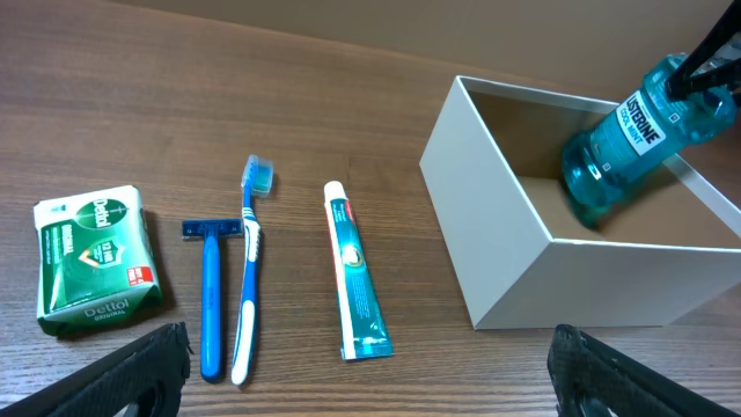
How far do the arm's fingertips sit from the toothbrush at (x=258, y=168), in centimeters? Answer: 25.7
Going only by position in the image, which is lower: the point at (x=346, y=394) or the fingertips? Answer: the point at (x=346, y=394)
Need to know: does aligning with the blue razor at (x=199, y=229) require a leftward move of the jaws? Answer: yes
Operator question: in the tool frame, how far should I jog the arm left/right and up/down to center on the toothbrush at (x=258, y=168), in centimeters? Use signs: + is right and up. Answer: (-9.7, -3.8)
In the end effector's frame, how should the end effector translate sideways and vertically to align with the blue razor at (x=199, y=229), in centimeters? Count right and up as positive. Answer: (-12.3, -5.9)
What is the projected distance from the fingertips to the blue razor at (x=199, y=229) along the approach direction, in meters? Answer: 0.164
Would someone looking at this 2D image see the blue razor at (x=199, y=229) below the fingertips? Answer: no
